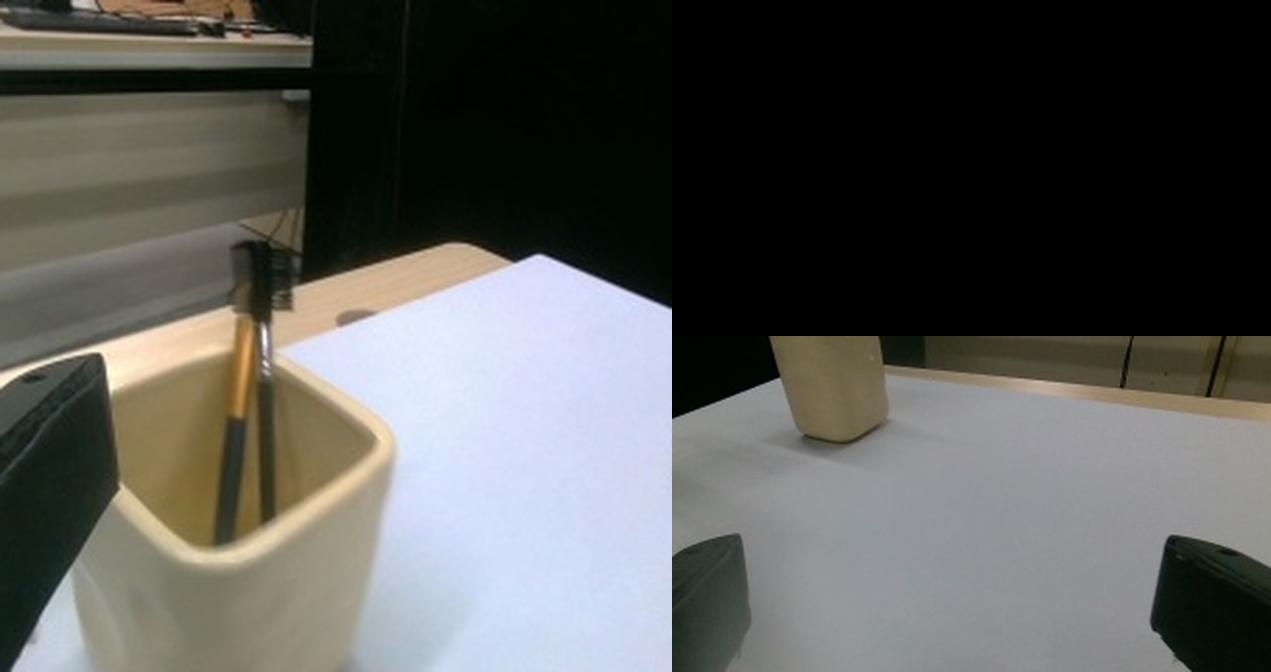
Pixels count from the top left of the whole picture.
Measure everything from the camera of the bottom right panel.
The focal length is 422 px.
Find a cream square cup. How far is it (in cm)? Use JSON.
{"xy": [833, 377], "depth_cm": 37.8}
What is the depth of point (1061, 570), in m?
0.236
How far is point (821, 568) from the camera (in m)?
0.267
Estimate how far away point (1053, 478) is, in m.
0.318
